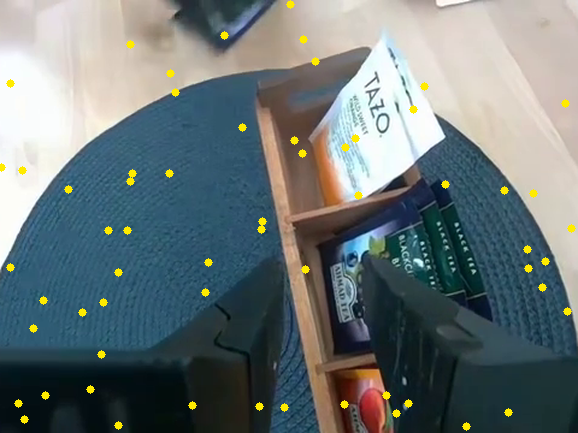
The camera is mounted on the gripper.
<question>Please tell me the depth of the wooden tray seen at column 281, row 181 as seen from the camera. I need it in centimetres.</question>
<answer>21.7</answer>
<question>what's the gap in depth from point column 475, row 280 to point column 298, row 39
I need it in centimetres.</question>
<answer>15.0</answer>
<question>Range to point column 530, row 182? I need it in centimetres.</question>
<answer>23.8</answer>
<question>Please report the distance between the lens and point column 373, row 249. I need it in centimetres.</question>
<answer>19.5</answer>
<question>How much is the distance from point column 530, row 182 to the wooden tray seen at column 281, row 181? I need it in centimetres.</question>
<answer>15.4</answer>
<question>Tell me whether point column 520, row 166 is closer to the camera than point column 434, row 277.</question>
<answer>No.</answer>
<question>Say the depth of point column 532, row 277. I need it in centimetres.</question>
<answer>22.0</answer>
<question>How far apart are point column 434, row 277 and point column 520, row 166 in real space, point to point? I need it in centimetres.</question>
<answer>12.3</answer>
